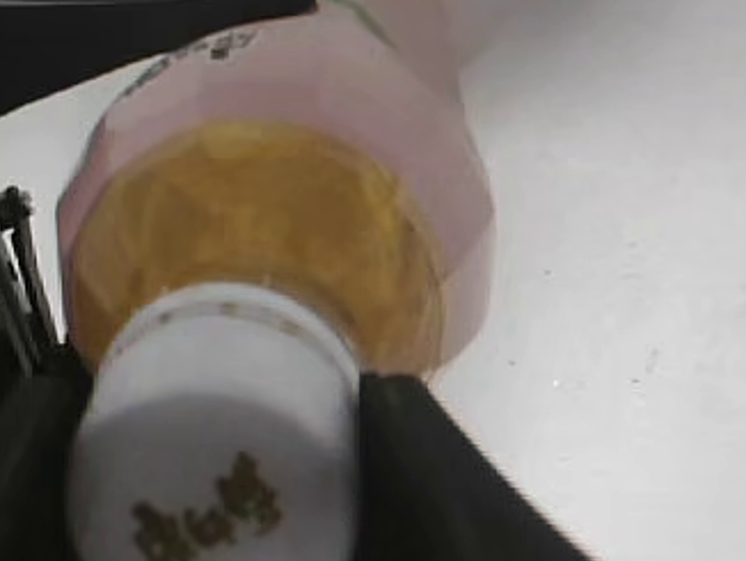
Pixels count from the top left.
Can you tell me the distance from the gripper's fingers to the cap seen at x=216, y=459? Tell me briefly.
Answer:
The Euclidean distance from the gripper fingertips to the cap seen at x=216, y=459 is 12 millimetres.
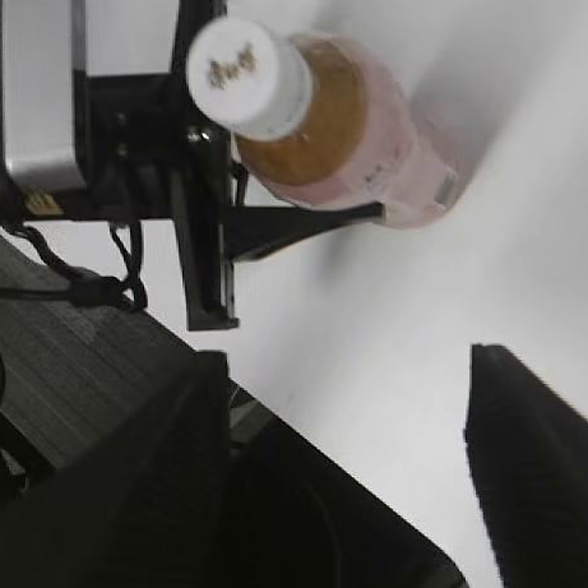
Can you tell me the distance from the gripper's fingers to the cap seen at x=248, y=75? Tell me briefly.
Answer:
The Euclidean distance from the gripper fingertips to the cap seen at x=248, y=75 is 100 millimetres.
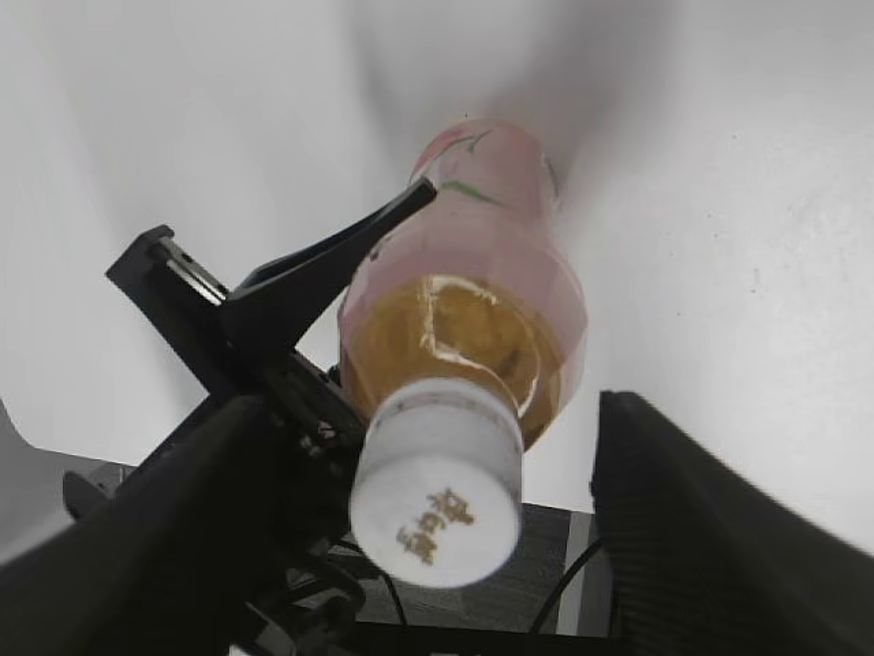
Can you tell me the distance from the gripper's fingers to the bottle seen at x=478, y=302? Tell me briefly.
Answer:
The Euclidean distance from the gripper fingertips to the bottle seen at x=478, y=302 is 37 millimetres.
